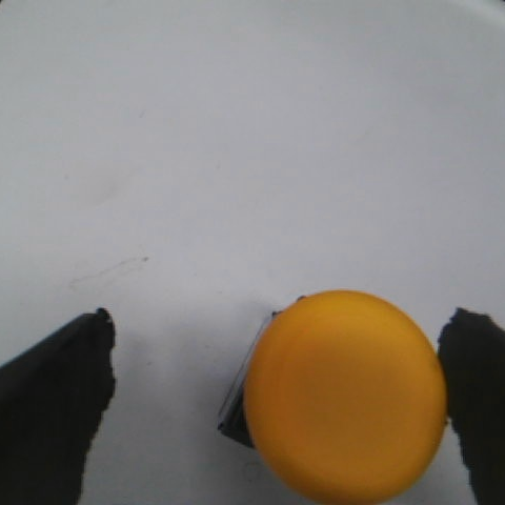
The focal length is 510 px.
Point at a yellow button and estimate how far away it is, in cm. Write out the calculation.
Location: (345, 399)
Opposite edges: (244, 397), (445, 397)
Size in the image = 445 - 244 = 201 px
Physical size ~ 3.8 cm
Distance = focal length * physical size / size in the image = 510 * 3.8 / 201 = 9.6 cm
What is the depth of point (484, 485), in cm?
9.3
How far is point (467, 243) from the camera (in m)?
0.192
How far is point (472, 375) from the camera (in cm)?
9.9
